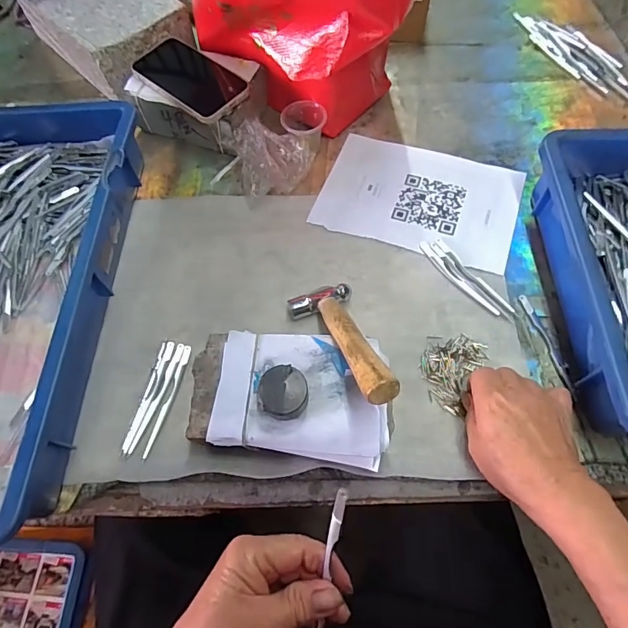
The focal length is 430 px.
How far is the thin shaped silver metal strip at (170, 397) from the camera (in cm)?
39.3
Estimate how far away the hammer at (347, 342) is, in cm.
35.5
